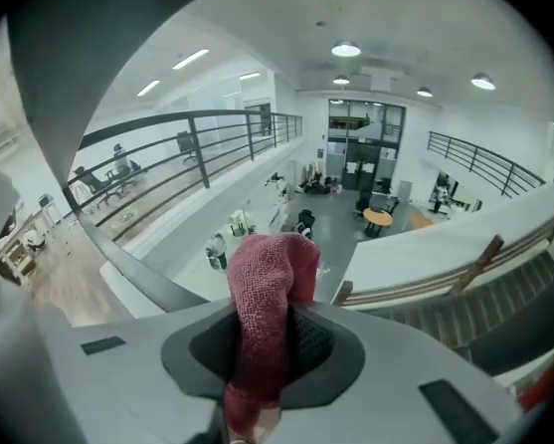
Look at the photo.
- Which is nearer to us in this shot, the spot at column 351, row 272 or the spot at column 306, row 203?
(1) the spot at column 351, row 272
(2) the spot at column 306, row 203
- 1
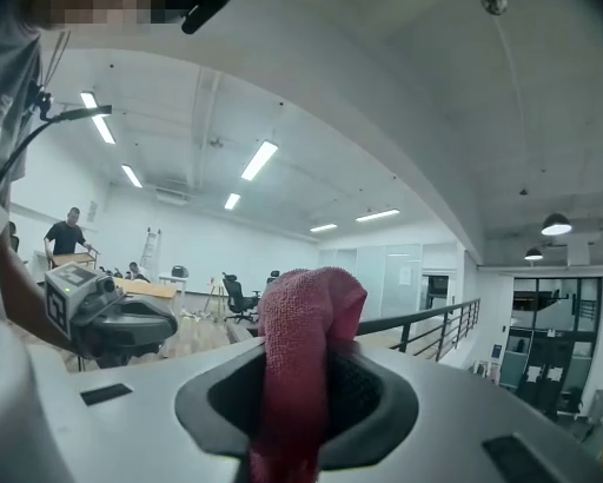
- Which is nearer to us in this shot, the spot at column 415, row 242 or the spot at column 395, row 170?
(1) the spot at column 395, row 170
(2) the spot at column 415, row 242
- 1
